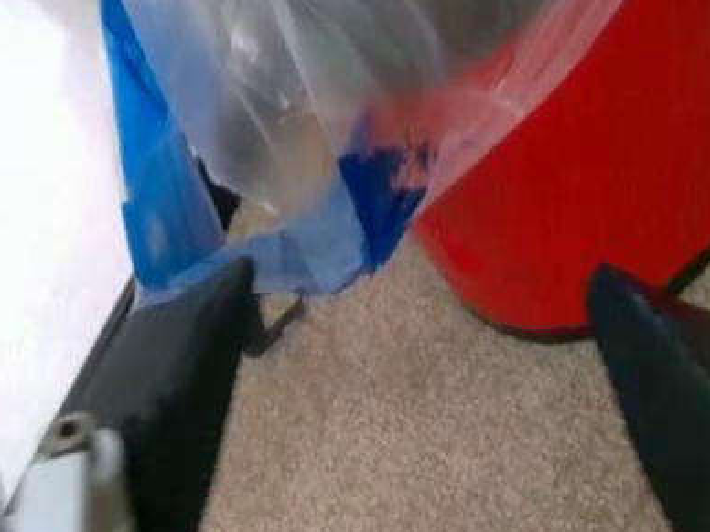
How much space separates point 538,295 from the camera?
0.283 meters

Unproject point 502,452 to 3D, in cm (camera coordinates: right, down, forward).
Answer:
(7.6, 7.2, 30.1)

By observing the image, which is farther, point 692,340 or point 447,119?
point 447,119

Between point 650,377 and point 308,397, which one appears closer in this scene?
point 650,377

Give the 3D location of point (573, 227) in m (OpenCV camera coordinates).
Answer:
(0.092, -0.012, 0.248)

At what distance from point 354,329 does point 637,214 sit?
190 millimetres

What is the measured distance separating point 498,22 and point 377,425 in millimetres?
228

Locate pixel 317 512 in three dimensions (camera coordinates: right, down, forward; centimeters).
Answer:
(-2.1, 10.8, 34.3)

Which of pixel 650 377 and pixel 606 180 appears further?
pixel 606 180

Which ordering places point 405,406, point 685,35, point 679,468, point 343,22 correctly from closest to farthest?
point 679,468 → point 343,22 → point 685,35 → point 405,406

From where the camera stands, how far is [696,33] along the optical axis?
0.207 m

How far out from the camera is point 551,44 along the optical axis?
0.521ft

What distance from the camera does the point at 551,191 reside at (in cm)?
23.5

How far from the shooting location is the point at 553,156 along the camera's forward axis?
8.82 inches

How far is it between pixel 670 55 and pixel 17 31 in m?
0.380

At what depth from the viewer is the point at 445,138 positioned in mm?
168

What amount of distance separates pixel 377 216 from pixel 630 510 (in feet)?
0.558

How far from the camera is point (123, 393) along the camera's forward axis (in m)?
0.097

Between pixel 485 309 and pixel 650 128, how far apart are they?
0.380 ft

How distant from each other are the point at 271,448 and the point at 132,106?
0.213 metres

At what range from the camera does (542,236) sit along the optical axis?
25.3 centimetres

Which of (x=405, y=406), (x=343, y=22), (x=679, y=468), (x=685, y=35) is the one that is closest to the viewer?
(x=679, y=468)

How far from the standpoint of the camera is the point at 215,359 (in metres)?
0.113
